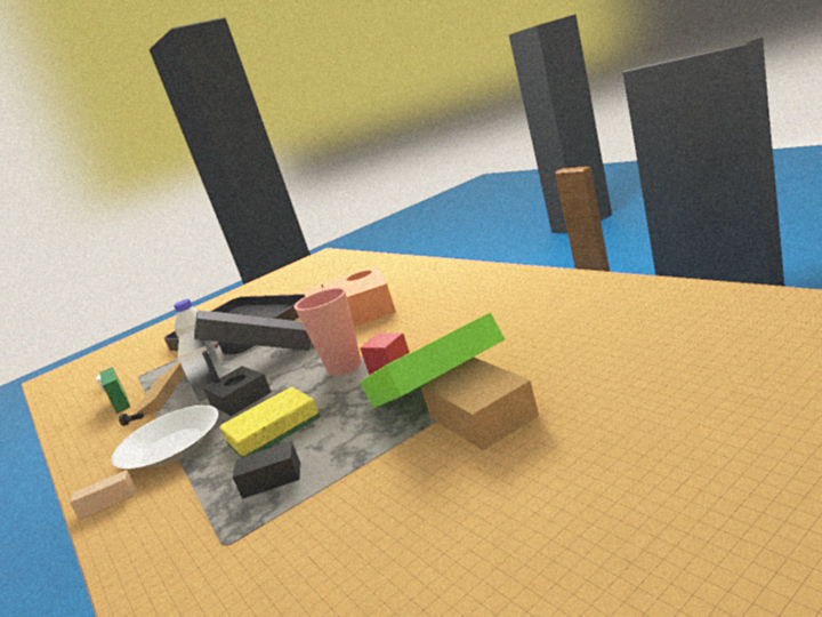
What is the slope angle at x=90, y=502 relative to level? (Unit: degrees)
around 89 degrees

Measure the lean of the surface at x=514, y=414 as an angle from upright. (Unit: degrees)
around 0 degrees

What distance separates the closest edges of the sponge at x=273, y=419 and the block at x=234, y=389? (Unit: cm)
around 7 cm

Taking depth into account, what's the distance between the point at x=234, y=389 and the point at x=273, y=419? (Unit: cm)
around 15 cm

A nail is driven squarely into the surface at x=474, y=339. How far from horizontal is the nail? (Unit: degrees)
around 27 degrees

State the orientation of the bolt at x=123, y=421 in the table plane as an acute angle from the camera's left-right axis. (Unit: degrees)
around 4 degrees

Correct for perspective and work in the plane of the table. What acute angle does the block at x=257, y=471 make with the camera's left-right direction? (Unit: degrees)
around 8 degrees

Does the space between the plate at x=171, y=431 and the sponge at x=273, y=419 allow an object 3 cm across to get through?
no

